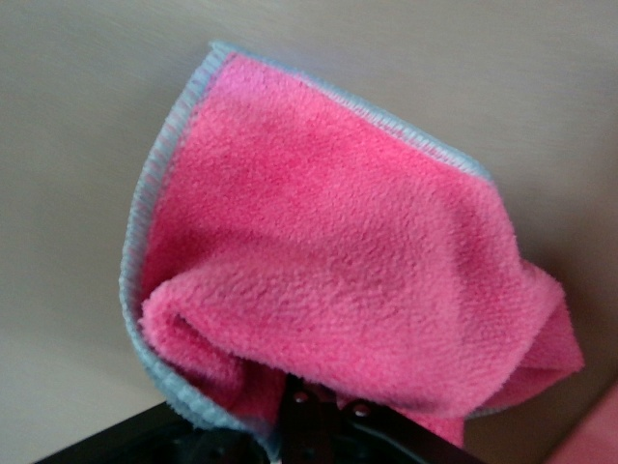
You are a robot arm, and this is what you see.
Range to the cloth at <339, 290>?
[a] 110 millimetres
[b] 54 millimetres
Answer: a
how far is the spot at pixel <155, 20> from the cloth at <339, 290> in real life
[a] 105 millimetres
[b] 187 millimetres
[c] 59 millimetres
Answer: a
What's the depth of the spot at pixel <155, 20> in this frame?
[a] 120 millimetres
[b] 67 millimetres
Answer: a
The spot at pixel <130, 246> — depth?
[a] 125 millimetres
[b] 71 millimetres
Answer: a
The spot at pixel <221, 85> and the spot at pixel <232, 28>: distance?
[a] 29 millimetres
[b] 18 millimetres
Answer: b
